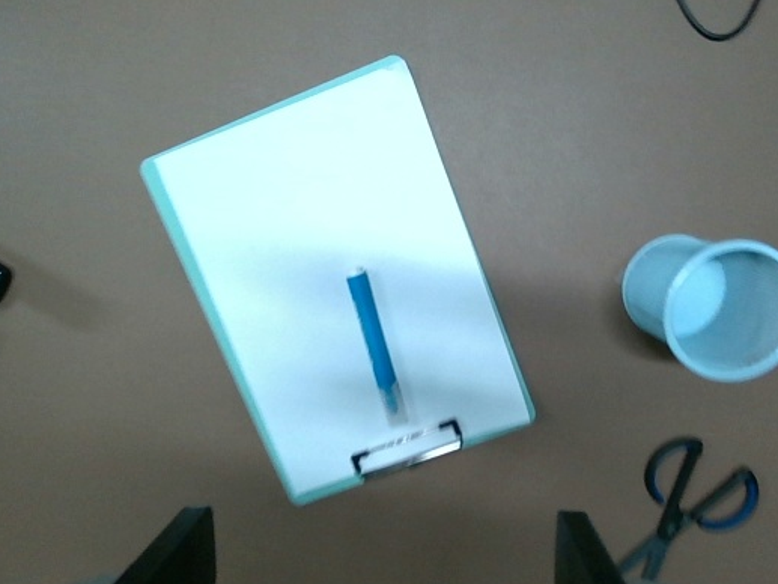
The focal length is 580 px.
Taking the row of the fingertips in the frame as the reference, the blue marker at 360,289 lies above it.
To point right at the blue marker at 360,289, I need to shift 4.0 cm to the left and 4.5 cm up.
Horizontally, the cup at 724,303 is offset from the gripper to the right.
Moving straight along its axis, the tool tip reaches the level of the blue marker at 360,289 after 29.7 cm.
